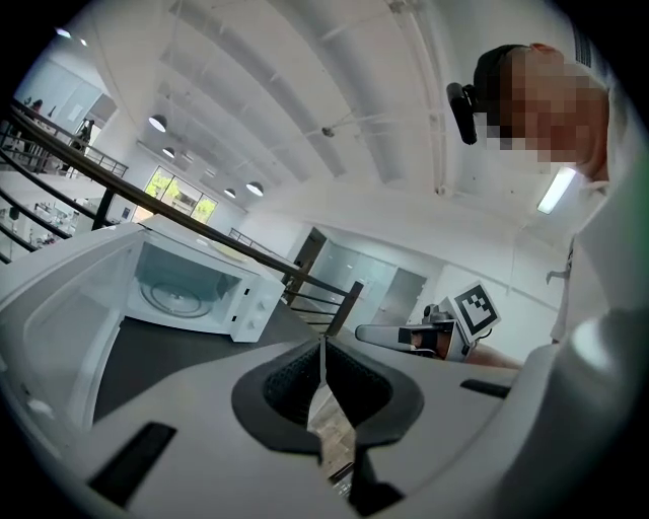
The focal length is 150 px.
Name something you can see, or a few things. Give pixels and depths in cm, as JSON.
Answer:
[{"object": "microwave", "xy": [193, 289], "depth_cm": 49.4}]

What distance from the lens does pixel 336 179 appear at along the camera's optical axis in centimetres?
399.4

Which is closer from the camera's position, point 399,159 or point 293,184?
point 399,159

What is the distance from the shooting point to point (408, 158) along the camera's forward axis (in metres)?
2.239

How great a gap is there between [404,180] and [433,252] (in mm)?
1643

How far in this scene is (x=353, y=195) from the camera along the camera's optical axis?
354.2cm

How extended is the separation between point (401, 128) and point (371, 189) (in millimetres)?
1563

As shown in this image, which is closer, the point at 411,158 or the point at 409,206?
the point at 411,158

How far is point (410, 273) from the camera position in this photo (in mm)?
4062

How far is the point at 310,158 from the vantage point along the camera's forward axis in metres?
3.603

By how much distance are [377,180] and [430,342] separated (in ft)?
12.667

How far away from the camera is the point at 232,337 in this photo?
1.451 feet

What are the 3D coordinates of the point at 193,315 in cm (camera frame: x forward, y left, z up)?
(37.0, 39.4, -16.1)

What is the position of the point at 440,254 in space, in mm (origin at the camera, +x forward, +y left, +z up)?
(2228, -1965, 128)

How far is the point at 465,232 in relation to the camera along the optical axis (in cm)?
202.0

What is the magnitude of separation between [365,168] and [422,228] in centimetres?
190.2

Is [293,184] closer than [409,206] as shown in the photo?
No

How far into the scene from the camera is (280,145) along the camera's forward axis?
3396 millimetres
